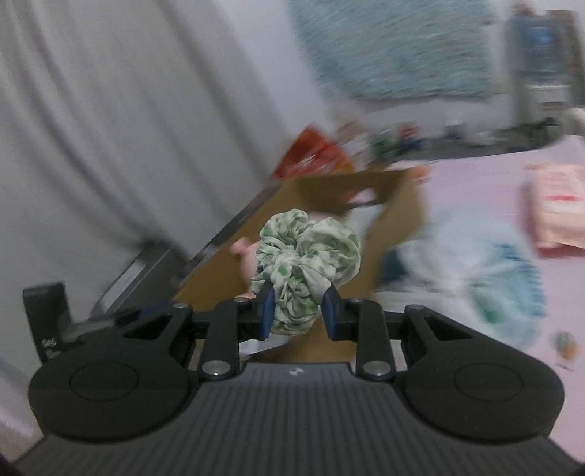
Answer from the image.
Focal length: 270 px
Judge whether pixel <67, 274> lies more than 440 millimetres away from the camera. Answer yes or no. Yes
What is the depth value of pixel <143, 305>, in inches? 42.9 inches
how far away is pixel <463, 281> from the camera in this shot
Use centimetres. 23.8 centimetres
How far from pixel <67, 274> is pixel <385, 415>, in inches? 63.0 inches
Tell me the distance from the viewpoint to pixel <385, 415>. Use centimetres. 4.2 centimetres
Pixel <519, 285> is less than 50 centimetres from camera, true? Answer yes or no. Yes
